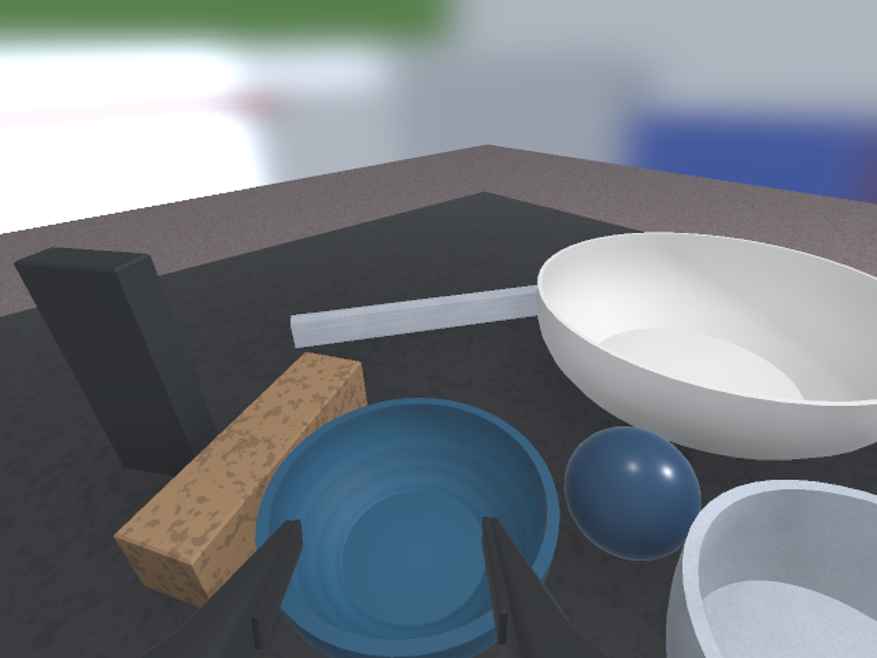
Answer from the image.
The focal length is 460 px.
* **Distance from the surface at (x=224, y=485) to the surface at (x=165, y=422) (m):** 0.040 metres
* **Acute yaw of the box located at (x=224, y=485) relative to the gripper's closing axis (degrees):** 70°
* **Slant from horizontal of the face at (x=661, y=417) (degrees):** 73°
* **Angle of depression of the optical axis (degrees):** 31°
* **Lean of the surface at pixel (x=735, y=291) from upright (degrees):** 31°
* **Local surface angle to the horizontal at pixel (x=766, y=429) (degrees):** 83°
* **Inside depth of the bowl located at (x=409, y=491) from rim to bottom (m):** 0.027 metres
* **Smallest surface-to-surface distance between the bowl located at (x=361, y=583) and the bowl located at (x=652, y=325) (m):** 0.039 metres
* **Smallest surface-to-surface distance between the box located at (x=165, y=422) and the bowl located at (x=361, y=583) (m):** 0.046 metres
